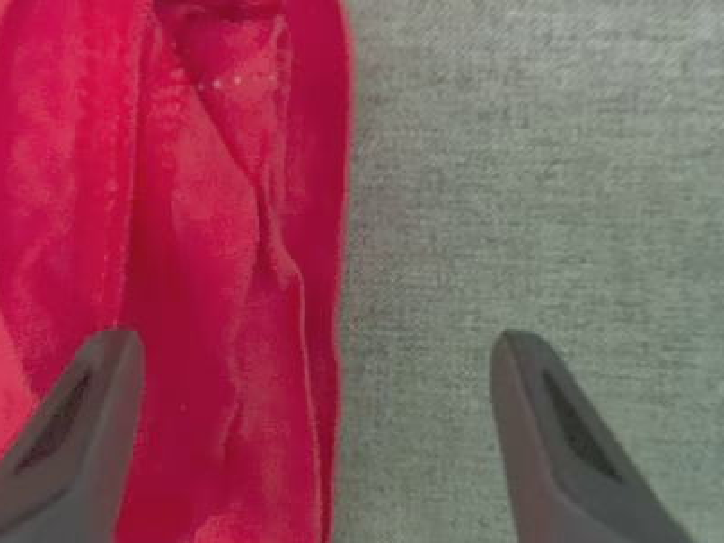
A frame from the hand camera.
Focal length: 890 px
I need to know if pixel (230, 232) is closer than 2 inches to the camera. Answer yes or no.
no
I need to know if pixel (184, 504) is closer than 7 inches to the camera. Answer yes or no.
yes
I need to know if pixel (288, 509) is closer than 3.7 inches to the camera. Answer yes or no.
no
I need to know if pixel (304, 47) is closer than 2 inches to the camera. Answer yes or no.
no
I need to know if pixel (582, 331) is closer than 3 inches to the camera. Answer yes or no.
no
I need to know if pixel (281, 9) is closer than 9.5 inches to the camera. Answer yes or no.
yes
